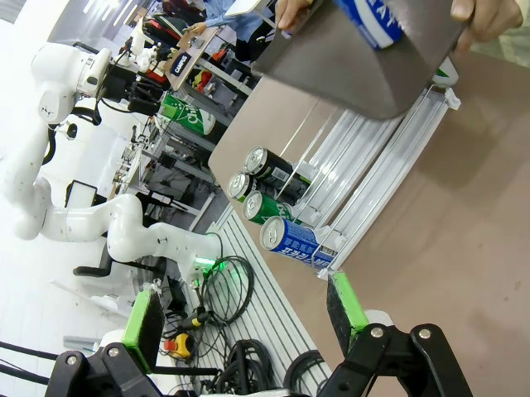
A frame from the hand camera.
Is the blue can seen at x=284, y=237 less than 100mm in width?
yes
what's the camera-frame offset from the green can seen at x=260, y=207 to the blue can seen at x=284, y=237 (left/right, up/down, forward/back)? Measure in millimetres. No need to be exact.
34mm right / 43mm down / 62mm back
